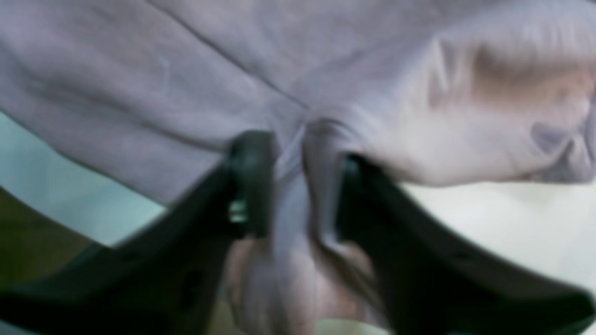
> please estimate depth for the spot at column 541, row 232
Close to 19cm.
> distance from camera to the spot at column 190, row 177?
I'd estimate 12cm.
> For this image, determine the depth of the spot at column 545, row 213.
18cm or so.
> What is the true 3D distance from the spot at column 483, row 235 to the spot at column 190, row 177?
About 19cm, straight-line.
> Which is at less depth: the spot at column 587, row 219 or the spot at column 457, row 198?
The nearer one is the spot at column 457, row 198.
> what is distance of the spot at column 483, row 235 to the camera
Depth: 18cm.
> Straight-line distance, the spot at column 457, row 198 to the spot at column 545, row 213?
Roughly 8cm.
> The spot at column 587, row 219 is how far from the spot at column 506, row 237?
My estimate is 8cm.
